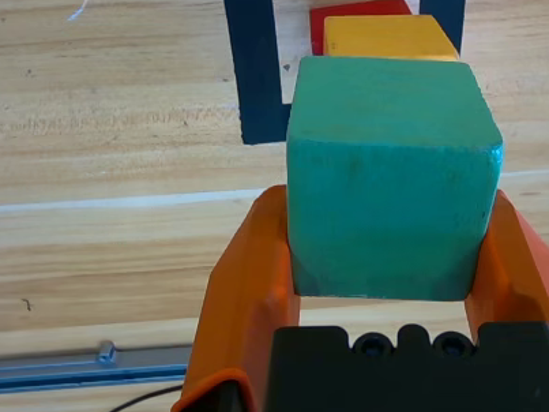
In normalised coordinates running from -1 at the right edge to +1 at the left edge, is the teal-green cube located at (394,141)'s horizontal coordinate negative or positive? negative
Suppose the image is mirrored so that its top and bottom trade places. Is the teal-green cube located at (394,141) then on the right or left side? right
Suppose the photo is turned upside down. Does the yellow cube located at (379,37) end up nearer the bottom than the teal-green cube located at (394,141)? yes
